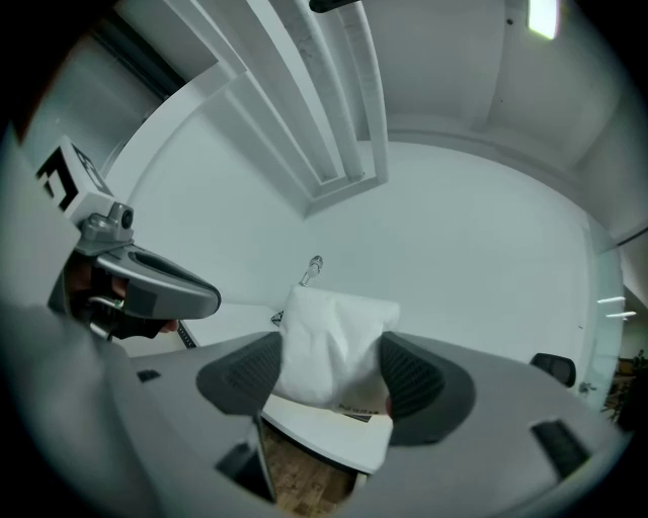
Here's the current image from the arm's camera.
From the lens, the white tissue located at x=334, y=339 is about 9 cm away.
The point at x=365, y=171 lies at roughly 110 cm from the camera.
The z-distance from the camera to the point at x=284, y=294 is 100 cm.
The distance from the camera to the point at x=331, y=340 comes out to 9 cm.
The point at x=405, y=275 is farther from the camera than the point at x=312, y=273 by 14 cm.
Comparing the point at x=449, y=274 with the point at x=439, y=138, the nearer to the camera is the point at x=449, y=274.
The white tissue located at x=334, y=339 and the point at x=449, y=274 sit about 89 cm from each other.
